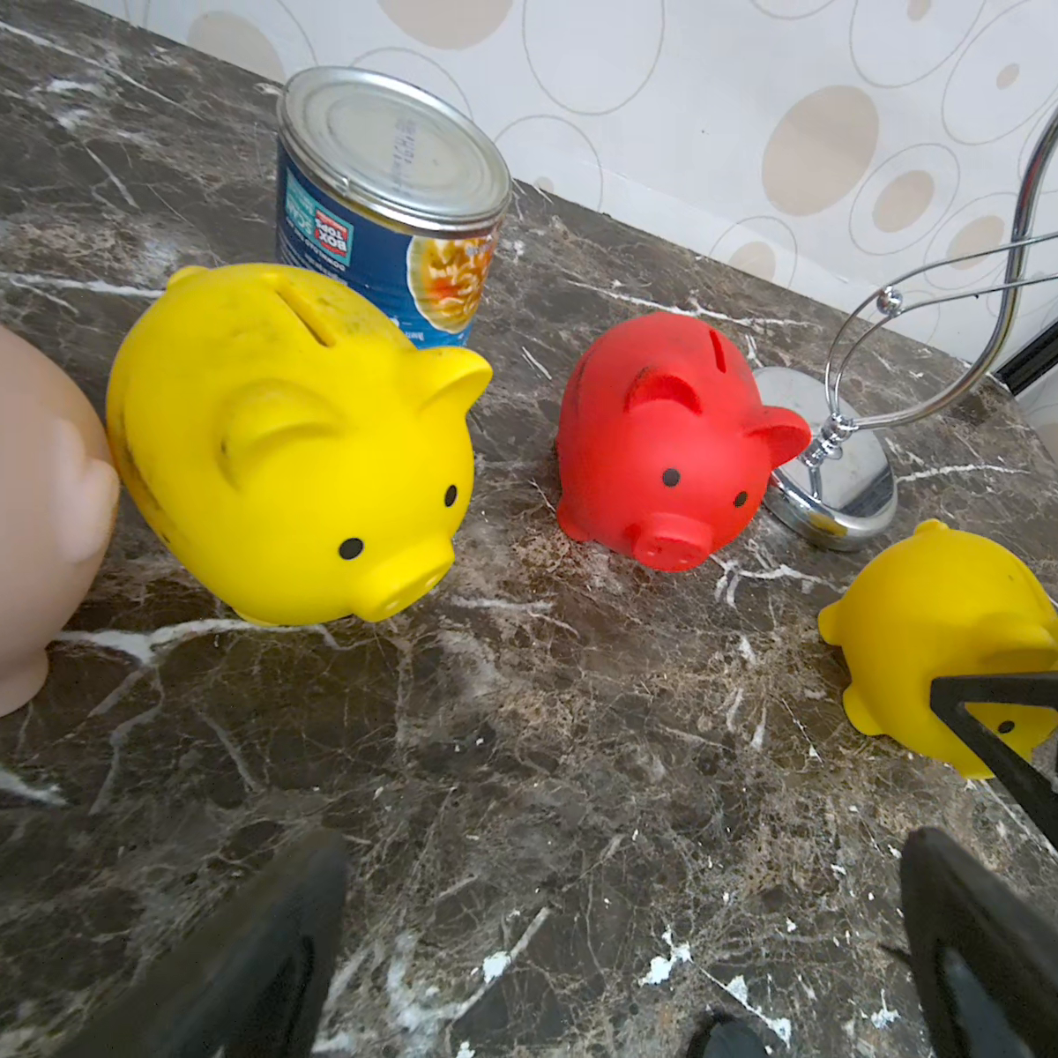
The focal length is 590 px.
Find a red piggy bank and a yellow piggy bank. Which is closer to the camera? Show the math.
Red piggy bank: pixel (669, 438), depth ≈ 24.3 cm
Yellow piggy bank: pixel (287, 424), depth ≈ 14.8 cm
Depths: 14.8 < 24.3
Closer to the camera: yellow piggy bank
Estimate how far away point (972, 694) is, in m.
0.26
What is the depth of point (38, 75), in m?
0.31
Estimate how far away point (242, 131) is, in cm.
35.3
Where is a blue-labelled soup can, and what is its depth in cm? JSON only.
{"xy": [393, 174], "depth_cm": 21.5}
